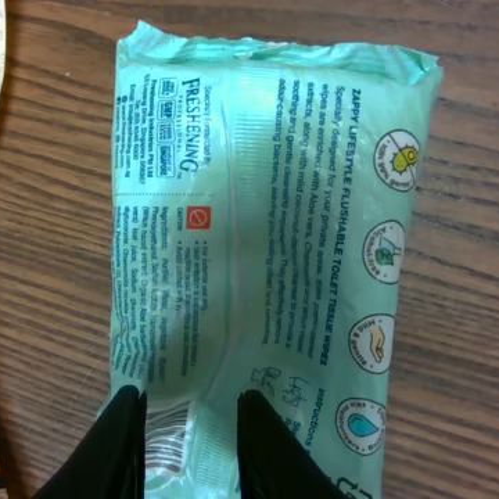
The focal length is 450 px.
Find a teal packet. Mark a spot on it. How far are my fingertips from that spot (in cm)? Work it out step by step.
Where the fingertips would meet: at (203, 412), depth ≈ 9.5 cm
Teal packet: at (270, 132), depth ≈ 9.4 cm
Ahead = object depth - fingertip depth = 9.4 - 9.5 = -0.1 cm
Right of the fingertips ≈ 1.4 cm
Down from the fingertips ≈ -5.9 cm
Distance = √(ahead² + right² + down²) = √((-0.1)² + 1.4² + (-5.9)²) = 6.1 cm
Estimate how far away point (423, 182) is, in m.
0.120
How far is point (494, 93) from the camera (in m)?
0.116
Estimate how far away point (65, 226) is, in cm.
13.8
